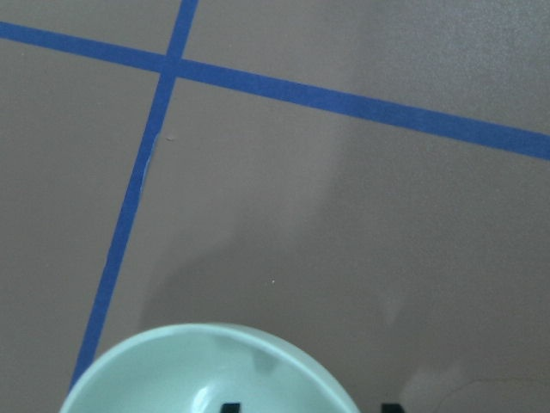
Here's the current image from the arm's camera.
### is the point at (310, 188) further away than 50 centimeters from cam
No.

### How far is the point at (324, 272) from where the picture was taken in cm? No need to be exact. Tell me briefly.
The range from the camera to the point at (324, 272) is 19 centimeters.

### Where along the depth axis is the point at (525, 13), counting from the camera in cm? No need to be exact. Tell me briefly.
Measured from the camera, the point at (525, 13) is 17 centimeters away.

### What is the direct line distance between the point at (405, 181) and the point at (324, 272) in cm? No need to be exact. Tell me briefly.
The straight-line distance between the point at (405, 181) and the point at (324, 272) is 6 centimeters.

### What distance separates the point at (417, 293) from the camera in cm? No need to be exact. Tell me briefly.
The point at (417, 293) has a depth from the camera of 17 centimeters.

